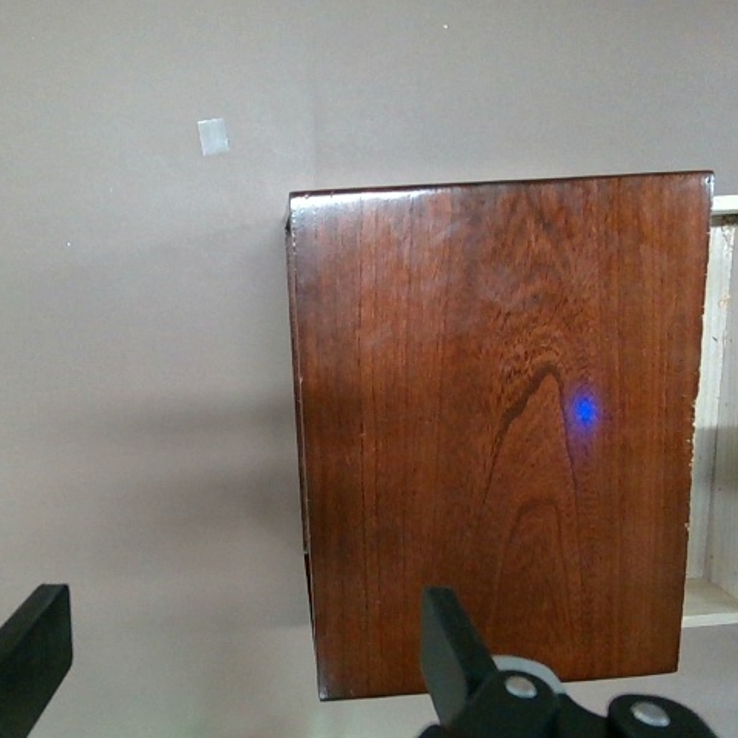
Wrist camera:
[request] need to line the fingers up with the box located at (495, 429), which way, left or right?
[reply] Right
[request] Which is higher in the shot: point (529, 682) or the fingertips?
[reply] The fingertips
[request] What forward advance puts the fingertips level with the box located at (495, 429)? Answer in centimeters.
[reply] ~21.7 cm
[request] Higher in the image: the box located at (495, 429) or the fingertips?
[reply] The box located at (495, 429)
